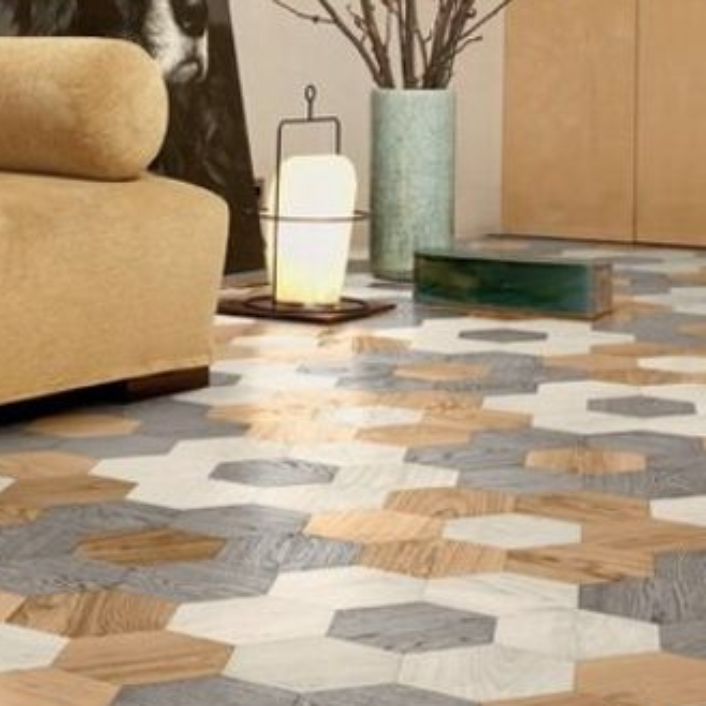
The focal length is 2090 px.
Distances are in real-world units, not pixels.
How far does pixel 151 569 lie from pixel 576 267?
7.10 feet

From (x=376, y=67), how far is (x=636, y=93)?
102 centimetres

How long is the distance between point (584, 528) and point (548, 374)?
117cm

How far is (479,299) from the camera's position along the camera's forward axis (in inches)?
180

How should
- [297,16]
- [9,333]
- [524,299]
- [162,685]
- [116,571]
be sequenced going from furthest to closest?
[297,16], [524,299], [9,333], [116,571], [162,685]

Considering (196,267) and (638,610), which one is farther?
(196,267)

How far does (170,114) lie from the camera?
4.86 m

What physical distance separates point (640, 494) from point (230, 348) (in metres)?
1.42

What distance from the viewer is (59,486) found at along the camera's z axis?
289 centimetres

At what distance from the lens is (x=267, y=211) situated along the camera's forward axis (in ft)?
14.4

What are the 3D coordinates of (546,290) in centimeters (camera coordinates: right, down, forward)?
(41, -13, 448)

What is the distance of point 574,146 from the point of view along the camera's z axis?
6.02 m

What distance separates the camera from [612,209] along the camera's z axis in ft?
19.6

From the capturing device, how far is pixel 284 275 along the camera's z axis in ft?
14.6

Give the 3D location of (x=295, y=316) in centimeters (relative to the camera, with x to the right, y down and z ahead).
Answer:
(-12, -8, 439)

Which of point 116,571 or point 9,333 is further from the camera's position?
point 9,333

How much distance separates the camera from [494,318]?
4482 millimetres

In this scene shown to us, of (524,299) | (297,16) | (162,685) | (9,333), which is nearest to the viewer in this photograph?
(162,685)

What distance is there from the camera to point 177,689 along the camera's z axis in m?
1.98

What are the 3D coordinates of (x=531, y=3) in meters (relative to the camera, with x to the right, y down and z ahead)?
(0.50, -0.99, 6.04)

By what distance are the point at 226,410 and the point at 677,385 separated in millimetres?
801

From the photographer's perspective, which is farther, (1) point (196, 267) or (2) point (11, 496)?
(1) point (196, 267)

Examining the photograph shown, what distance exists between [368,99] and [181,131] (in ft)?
3.39
